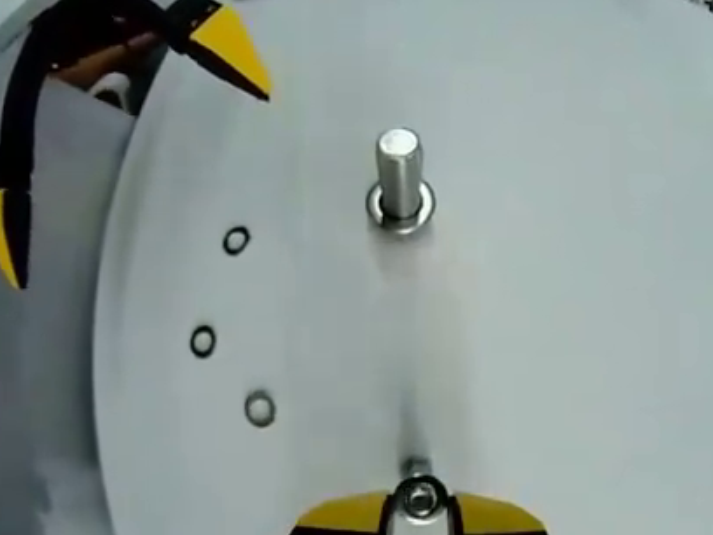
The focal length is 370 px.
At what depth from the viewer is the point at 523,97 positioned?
0.230m

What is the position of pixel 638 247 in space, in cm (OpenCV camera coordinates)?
(17.1, -2.0, 18.1)

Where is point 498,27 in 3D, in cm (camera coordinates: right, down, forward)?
(11.4, -22.2, 26.4)

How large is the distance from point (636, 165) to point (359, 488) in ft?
0.902

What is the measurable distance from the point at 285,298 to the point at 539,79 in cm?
24.2

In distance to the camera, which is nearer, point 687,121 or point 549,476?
point 549,476

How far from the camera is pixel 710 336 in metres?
0.154

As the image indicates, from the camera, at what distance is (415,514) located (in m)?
0.108

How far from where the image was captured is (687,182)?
0.630 feet

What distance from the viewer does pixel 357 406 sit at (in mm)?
175

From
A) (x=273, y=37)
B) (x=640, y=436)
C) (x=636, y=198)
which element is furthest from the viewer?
(x=273, y=37)

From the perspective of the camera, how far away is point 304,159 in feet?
0.757

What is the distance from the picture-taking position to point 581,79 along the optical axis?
233 mm

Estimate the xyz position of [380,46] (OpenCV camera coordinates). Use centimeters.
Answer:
(1.2, -18.2, 26.5)

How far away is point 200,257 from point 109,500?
181 mm

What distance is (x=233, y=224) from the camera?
223 mm

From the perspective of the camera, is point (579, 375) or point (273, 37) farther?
point (273, 37)

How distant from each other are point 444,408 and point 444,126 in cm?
17.2

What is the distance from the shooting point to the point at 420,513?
0.107 meters

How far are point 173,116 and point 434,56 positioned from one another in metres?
0.216

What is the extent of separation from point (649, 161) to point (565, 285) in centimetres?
13.5

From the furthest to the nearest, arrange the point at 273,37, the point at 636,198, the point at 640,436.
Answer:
the point at 273,37 > the point at 636,198 > the point at 640,436

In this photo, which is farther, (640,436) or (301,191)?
(301,191)
